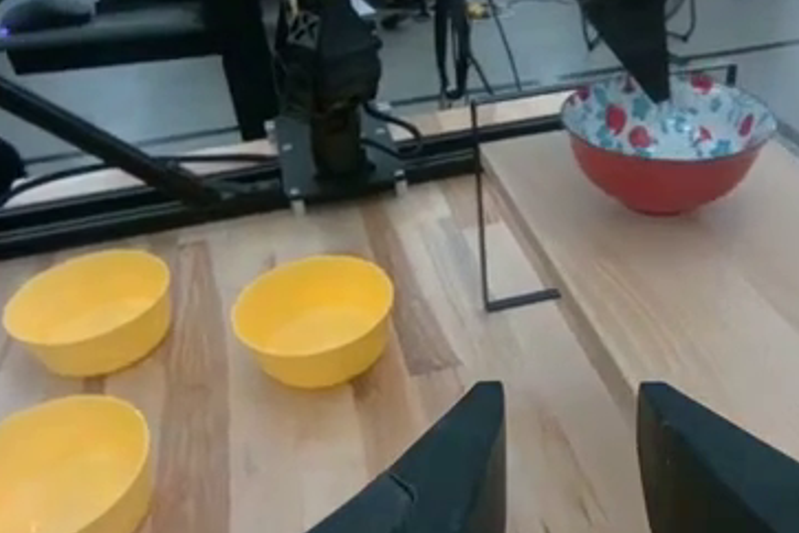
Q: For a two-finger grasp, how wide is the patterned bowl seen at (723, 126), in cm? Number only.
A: 10.1
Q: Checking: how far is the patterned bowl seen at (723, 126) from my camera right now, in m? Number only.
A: 0.425
